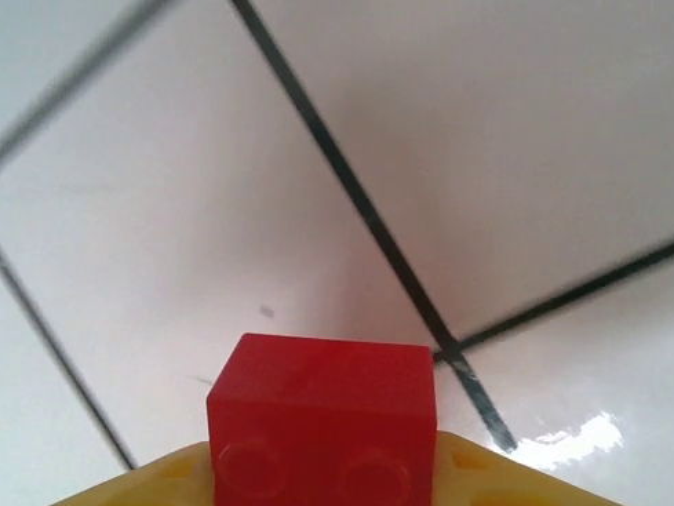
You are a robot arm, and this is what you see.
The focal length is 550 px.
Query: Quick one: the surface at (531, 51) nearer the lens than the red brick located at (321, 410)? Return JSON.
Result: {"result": false}
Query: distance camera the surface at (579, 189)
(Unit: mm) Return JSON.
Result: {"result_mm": 107}
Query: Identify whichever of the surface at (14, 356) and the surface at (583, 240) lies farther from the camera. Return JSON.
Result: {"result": "surface at (14, 356)"}
